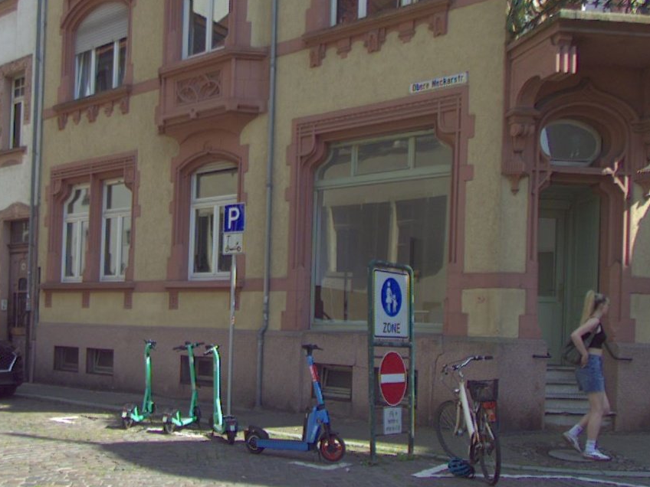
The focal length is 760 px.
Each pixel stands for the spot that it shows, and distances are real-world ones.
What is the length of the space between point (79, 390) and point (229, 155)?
17.8 ft

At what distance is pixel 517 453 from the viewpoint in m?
9.17

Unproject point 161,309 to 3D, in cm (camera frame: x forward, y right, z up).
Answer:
(1371, -297, -114)

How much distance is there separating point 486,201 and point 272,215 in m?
3.39

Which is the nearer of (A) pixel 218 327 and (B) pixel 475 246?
(B) pixel 475 246

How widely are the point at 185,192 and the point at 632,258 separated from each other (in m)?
7.09

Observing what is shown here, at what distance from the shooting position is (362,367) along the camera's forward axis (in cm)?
1136

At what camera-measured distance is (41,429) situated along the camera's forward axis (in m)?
9.36

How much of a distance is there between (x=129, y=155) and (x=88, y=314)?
3201 millimetres

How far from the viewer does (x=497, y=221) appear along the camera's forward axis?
10701 mm

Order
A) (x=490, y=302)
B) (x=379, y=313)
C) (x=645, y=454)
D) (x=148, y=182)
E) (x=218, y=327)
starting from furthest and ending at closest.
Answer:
(x=148, y=182) → (x=218, y=327) → (x=490, y=302) → (x=645, y=454) → (x=379, y=313)

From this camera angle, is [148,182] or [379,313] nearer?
[379,313]

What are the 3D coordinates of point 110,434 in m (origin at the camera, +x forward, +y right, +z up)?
(9.43, -2.74, -2.38)

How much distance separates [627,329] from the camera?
11.0 m

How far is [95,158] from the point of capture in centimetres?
1506

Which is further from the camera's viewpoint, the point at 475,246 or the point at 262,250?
the point at 262,250

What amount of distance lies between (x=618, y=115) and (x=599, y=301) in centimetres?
302

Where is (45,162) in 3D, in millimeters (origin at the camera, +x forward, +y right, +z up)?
(16003, -6055, 1765)

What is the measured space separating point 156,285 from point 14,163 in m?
5.49

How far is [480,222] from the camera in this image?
1081 centimetres

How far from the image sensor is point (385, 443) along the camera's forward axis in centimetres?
954

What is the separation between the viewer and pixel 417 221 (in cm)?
1724

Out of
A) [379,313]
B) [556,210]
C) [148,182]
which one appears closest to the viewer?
[379,313]
